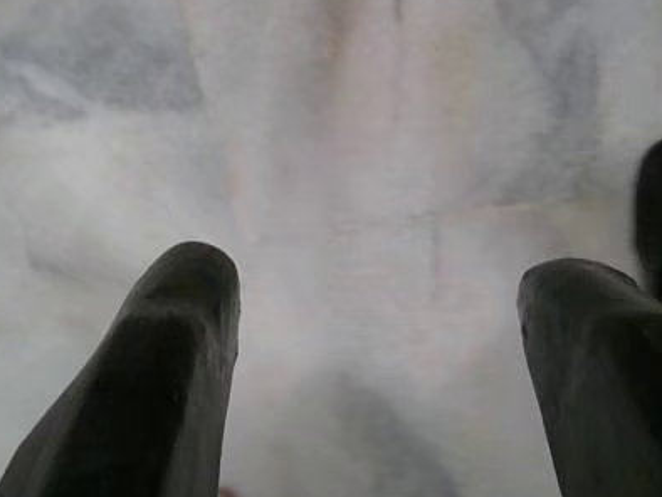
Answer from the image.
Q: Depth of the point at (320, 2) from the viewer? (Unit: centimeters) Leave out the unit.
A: 62.5
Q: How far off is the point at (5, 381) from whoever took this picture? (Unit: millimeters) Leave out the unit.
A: 788
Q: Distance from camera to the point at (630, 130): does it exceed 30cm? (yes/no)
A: yes
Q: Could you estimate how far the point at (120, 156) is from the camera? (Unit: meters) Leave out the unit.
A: 0.697
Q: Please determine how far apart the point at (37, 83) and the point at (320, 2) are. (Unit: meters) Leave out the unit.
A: 0.311
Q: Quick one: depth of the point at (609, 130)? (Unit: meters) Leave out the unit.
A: 0.591
